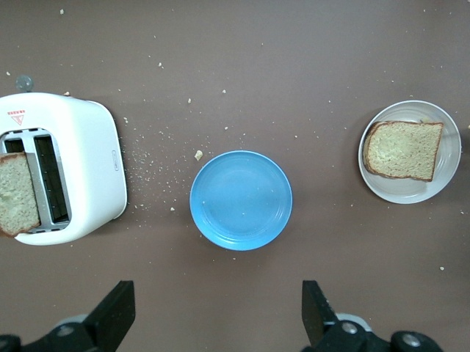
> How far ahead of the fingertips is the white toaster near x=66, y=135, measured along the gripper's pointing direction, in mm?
about 242 mm
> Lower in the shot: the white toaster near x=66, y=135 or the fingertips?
the fingertips
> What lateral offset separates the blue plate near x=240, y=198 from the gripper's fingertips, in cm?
right by 1.6 cm
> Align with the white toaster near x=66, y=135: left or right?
left
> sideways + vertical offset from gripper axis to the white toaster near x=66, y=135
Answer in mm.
left by 231 mm, up by 103 mm
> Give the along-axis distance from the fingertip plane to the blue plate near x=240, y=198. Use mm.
about 405 mm
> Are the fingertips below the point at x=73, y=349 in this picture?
no
